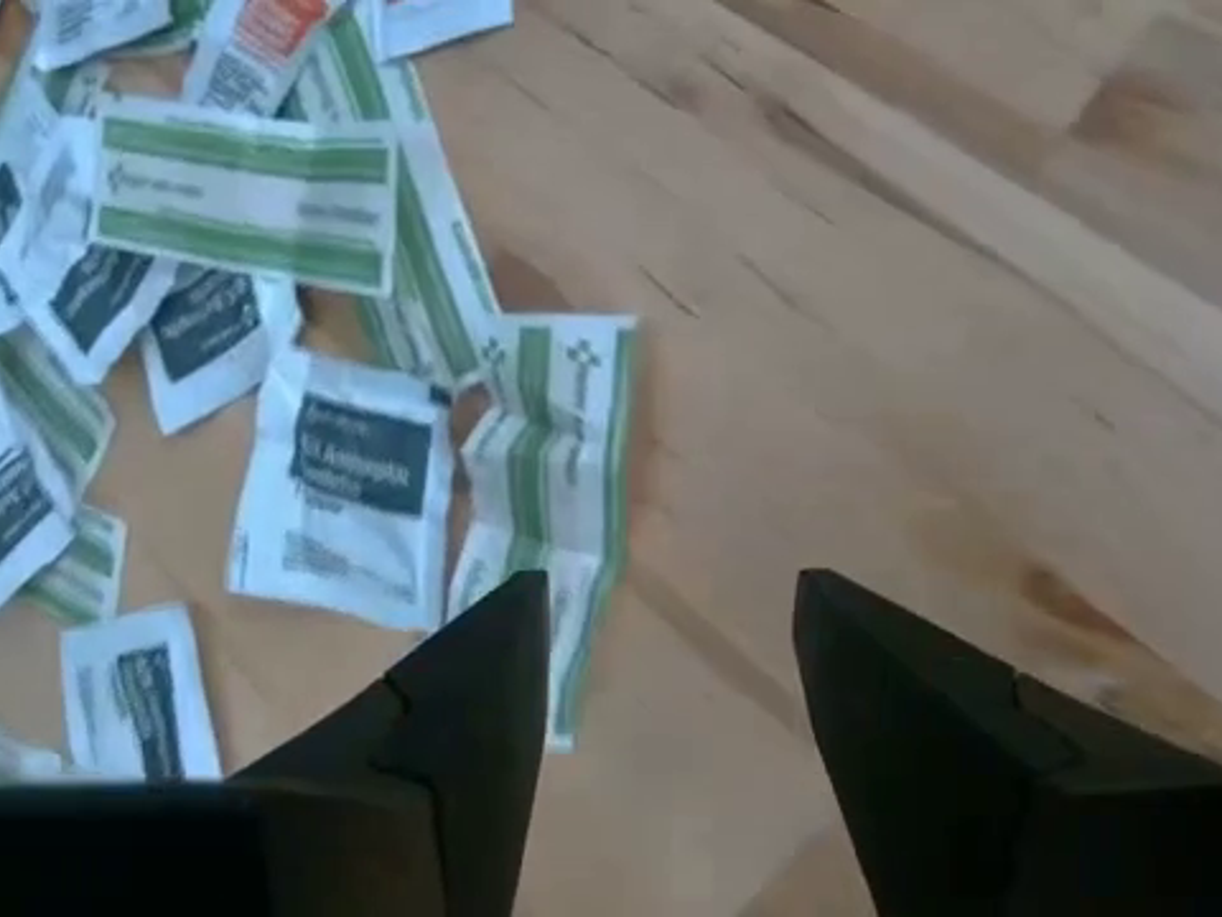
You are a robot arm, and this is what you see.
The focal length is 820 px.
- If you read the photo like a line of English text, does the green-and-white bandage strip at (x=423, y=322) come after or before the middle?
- Before
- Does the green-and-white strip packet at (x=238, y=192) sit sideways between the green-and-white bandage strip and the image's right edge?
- No
